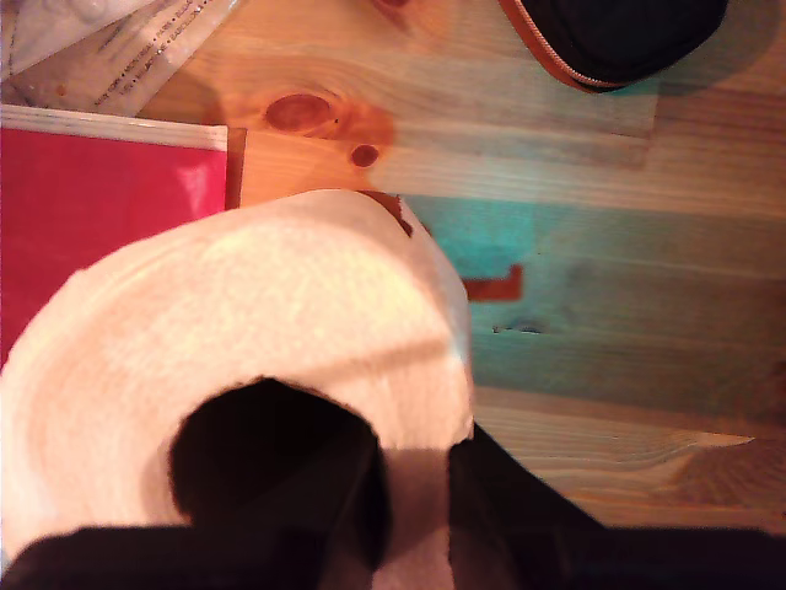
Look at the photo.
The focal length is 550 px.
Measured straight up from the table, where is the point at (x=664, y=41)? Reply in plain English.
The point at (x=664, y=41) is 1.7 inches above the table.
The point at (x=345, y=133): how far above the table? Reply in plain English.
Measured up from the table, the point at (x=345, y=133) is at 0.0 inches.
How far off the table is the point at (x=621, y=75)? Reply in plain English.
Relative to the table, the height of the point at (x=621, y=75) is 1.3 inches.
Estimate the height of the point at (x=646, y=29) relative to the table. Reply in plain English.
Relative to the table, the height of the point at (x=646, y=29) is 1.7 inches.
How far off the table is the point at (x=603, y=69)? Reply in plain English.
Relative to the table, the height of the point at (x=603, y=69) is 1.3 inches.
